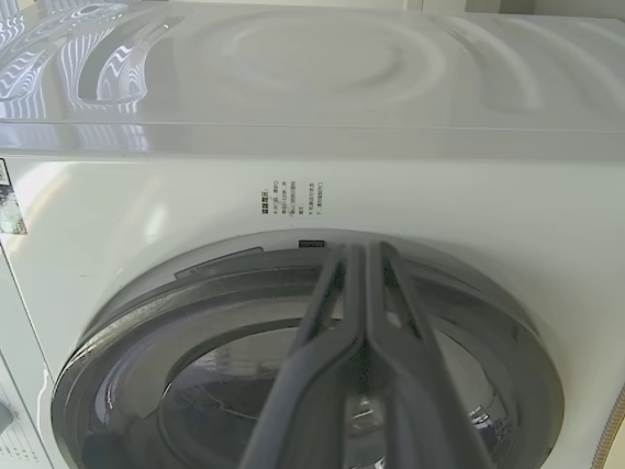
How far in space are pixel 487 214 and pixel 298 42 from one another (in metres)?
0.258

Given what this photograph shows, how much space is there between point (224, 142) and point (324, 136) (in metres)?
0.072

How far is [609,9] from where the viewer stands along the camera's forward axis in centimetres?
76.5

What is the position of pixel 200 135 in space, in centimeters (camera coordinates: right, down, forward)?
(-8.1, -7.2, 39.2)

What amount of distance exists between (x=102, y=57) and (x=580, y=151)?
42.4 cm

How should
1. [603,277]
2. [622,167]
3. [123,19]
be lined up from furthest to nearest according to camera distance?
[123,19] > [603,277] > [622,167]

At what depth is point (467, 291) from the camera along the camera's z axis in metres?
0.406

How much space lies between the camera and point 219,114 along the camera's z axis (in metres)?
0.415

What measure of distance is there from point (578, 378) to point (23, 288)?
51.5 cm

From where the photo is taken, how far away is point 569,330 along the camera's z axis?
0.494 metres

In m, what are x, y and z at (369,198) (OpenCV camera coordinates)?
(0.044, -0.027, 0.400)

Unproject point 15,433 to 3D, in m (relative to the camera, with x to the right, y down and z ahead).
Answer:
(-0.287, 0.192, 0.561)

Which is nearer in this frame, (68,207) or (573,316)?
(68,207)

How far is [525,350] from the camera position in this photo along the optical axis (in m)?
0.445

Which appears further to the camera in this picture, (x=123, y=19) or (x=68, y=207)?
(x=123, y=19)

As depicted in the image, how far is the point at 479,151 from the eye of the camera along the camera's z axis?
38.3 centimetres

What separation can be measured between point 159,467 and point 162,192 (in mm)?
283

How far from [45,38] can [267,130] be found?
294 millimetres

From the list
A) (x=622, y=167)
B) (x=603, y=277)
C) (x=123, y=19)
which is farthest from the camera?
(x=123, y=19)

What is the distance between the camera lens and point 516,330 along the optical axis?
1.404 ft

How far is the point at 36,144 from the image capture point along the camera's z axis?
0.378 meters

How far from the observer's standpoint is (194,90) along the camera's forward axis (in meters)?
0.447
